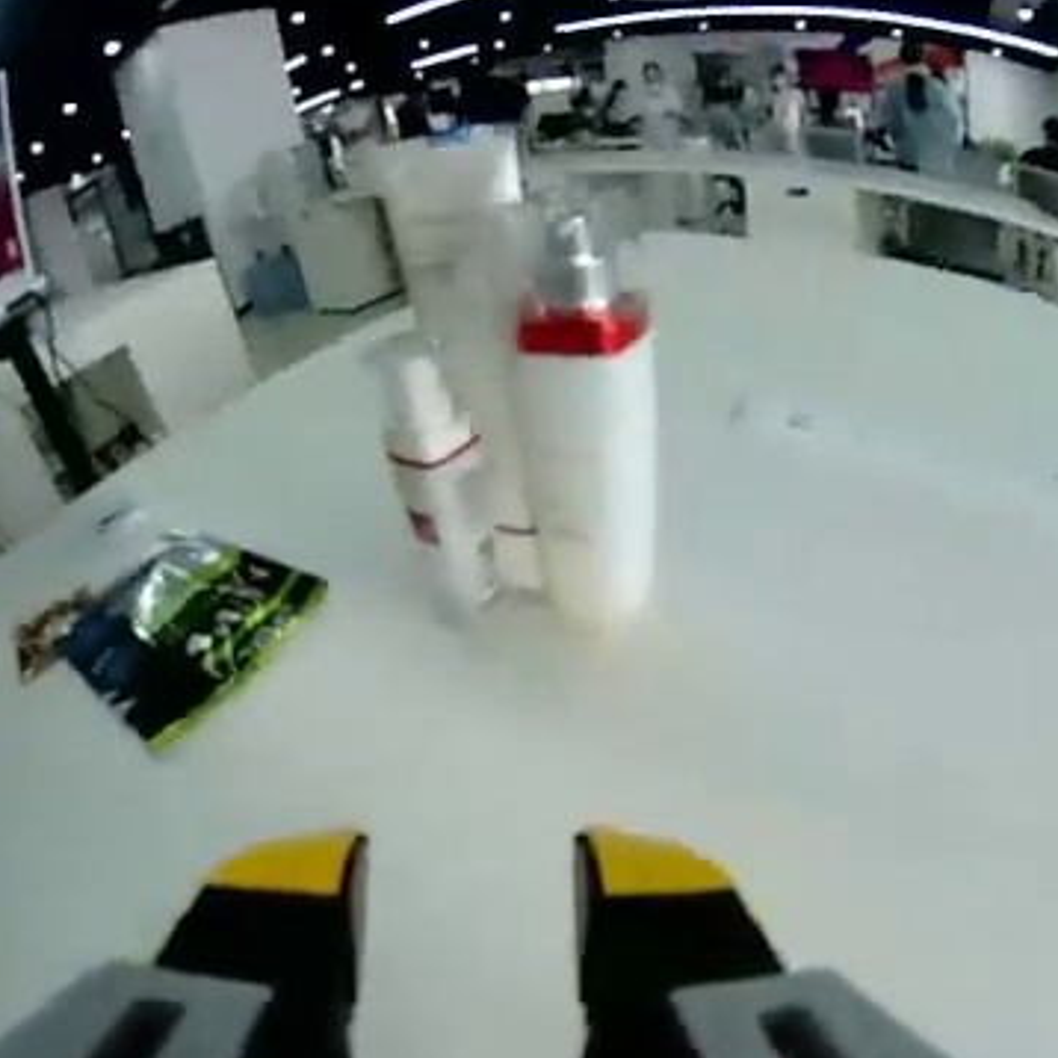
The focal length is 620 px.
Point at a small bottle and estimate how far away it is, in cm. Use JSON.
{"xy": [441, 489], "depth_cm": 22.1}
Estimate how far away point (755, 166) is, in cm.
181.5
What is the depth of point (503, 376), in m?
0.206
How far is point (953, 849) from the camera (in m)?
0.137
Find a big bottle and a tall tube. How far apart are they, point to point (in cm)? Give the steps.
Big bottle: pixel (586, 459), depth ~ 19.4 cm
Tall tube: pixel (447, 237), depth ~ 18.8 cm
Difference across the image ~ 8.8 cm
Depth difference = 19.4 - 18.8 = 0.6 cm
Straight-line distance = sqrt(difference across the image**2 + depth difference**2) = sqrt(8.8**2 + 0.6**2) = 8.8 cm
